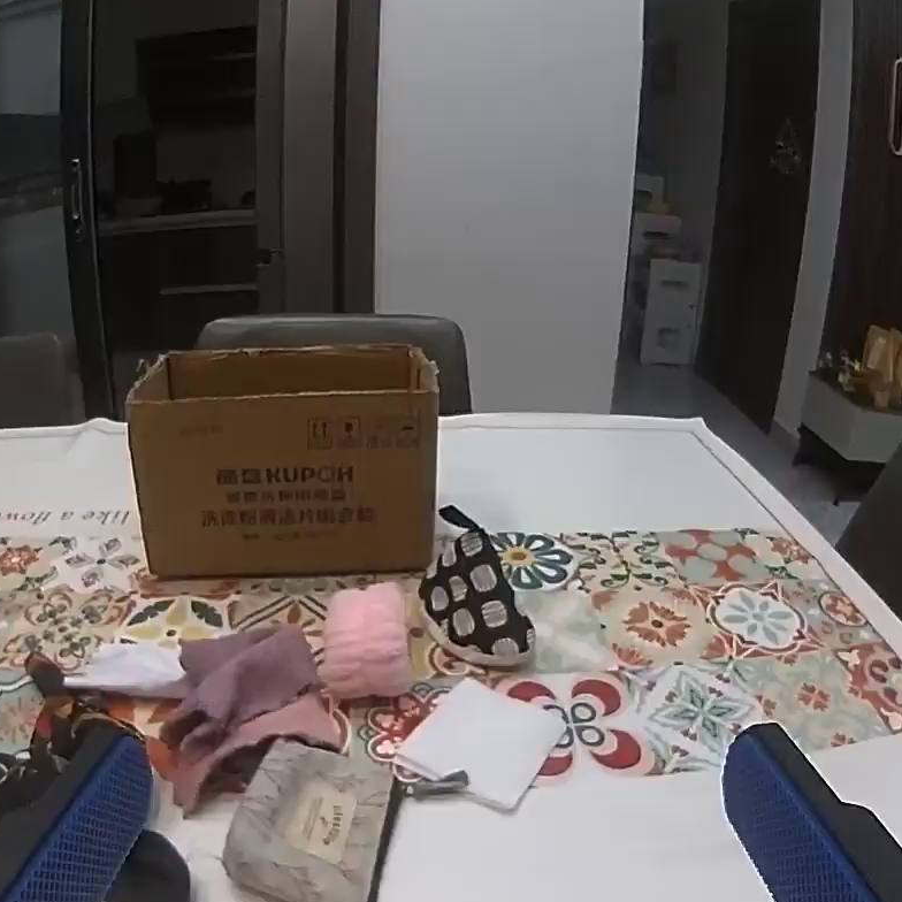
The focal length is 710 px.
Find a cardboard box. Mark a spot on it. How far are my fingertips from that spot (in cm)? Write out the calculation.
Where the fingertips would meet: at (443, 720), depth: about 12.9 cm
Cardboard box: at (268, 461), depth: about 51.2 cm
Forward = object depth - fingertip depth = 51.2 - 12.9 = 38.3 cm
Right of the fingertips: about -12.5 cm
Down from the fingertips: about -8.3 cm
Straight-line distance = sqrt(forward^2 + right^2 + down^2) = sqrt(38.3^2 + (-12.5)^2 + (-8.3)^2) = 41.1 cm
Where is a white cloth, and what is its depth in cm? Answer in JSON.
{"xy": [492, 736], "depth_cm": 41.6}
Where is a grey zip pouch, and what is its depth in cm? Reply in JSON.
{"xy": [313, 819], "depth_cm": 33.8}
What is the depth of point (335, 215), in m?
1.572
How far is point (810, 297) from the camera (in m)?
2.526
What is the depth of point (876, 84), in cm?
190.2
